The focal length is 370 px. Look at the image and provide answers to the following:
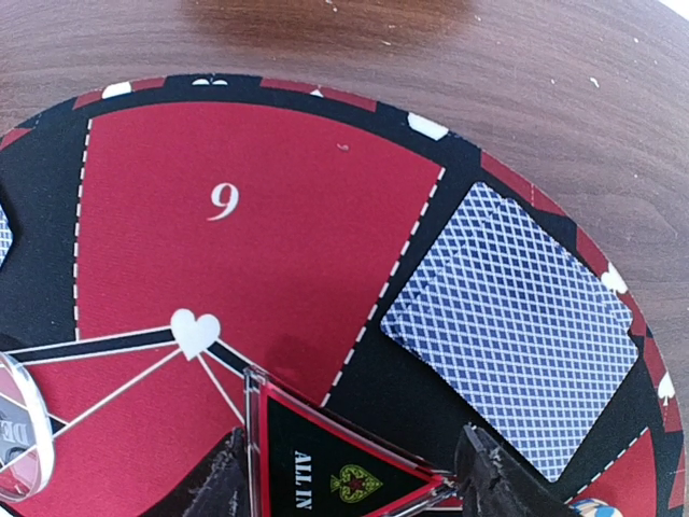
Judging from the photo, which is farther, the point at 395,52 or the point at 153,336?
the point at 395,52

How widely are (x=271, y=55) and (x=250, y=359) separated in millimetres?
116

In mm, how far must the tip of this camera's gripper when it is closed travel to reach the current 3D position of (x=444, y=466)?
32

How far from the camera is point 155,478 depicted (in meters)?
0.092

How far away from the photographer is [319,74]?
131 millimetres

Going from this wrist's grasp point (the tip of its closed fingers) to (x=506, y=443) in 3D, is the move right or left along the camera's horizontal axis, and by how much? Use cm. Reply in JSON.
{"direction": "right", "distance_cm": 4.9}

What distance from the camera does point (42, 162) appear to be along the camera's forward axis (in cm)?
11.2

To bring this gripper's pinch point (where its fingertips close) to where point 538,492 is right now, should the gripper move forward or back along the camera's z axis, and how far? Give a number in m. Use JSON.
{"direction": "back", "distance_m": 0.036}

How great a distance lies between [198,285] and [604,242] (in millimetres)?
154

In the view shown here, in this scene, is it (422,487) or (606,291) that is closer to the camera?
(422,487)

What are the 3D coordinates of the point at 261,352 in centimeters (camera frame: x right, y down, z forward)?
(-2.7, 2.9, 10.5)

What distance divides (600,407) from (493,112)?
123mm

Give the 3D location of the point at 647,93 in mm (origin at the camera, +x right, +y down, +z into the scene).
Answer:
(178, -97, 152)

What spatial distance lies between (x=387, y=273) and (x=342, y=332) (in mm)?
23

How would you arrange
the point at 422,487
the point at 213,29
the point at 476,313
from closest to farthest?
the point at 422,487
the point at 476,313
the point at 213,29

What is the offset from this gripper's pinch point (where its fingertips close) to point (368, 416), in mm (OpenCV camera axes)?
(4, -6, 11)

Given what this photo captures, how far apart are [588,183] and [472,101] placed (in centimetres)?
6.1

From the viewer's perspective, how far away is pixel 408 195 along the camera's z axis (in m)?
0.119

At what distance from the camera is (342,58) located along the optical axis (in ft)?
0.438

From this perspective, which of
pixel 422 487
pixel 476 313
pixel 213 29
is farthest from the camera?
pixel 213 29

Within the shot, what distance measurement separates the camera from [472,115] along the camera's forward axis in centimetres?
13.2

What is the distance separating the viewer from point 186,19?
0.135 metres

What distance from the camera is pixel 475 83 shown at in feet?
0.448

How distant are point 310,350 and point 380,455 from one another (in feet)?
0.121

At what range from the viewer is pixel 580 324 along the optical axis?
4.35 inches

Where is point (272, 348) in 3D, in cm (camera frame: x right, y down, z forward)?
(-2.3, 2.8, 10.5)
